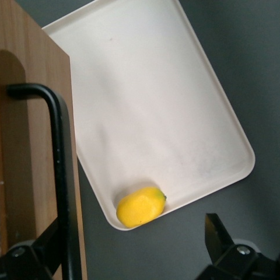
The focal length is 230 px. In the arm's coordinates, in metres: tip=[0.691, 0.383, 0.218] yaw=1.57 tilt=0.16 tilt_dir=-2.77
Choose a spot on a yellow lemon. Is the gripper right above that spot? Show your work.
Yellow lemon: at (139, 208)
Where the gripper would land: (154, 174)
Offset right in the image ≈ -0.021 m
Offset up in the image ≈ -0.045 m
Image right, in the arm's axes = (cos(yaw), sin(yaw)) = (cos(1.57), sin(1.57)) = (0.001, 1.000)
Image up, in the arm's axes = (-sin(yaw), cos(yaw)) = (-1.000, 0.001)
Move = offset right × image right + offset up × image up = -0.021 × (0.001, 1.000) + (-0.045) × (-1.000, 0.001) = (0.045, -0.021) m
Goal = tip + move = (0.691, 0.383) + (0.045, -0.021) = (0.736, 0.362) m
Distance to move = √(0.045² + (-0.021)²) = 0.050 m
Lined up (within 0.02 m)? 0.050 ≥ 0.02, so no
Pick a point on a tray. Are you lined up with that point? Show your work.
Tray: at (154, 104)
Where the gripper would land: (154, 174)
Offset right in the image ≈ 0.002 m
Offset up in the image ≈ 0.120 m
Image right, in the arm's axes = (cos(yaw), sin(yaw)) = (cos(1.57), sin(1.57)) = (0.001, 1.000)
Image up, in the arm's axes = (-sin(yaw), cos(yaw)) = (-1.000, 0.001)
Move = offset right × image right + offset up × image up = 0.002 × (0.001, 1.000) + 0.120 × (-1.000, 0.001) = (-0.120, 0.002) m
Goal = tip + move = (0.691, 0.383) + (-0.120, 0.002) = (0.571, 0.385) m
Distance to move = √((-0.120)² + 0.002²) = 0.120 m
Lined up (within 0.02 m)? 0.120 ≥ 0.02, so no
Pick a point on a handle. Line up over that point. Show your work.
Handle: at (58, 163)
Where the gripper would land: (154, 174)
Offset right in the image ≈ -0.037 m
Offset up in the image ≈ 0.041 m
Image right, in the arm's axes = (cos(yaw), sin(yaw)) = (cos(1.57), sin(1.57)) = (0.001, 1.000)
Image up, in the arm's axes = (-sin(yaw), cos(yaw)) = (-1.000, 0.001)
Move = offset right × image right + offset up × image up = -0.037 × (0.001, 1.000) + 0.041 × (-1.000, 0.001) = (-0.041, -0.037) m
Goal = tip + move = (0.691, 0.383) + (-0.041, -0.037) = (0.650, 0.346) m
Distance to move = √((-0.041)² + (-0.037)²) = 0.055 m
Already lined up (within 0.02 m)? 0.055 ≥ 0.02, so no
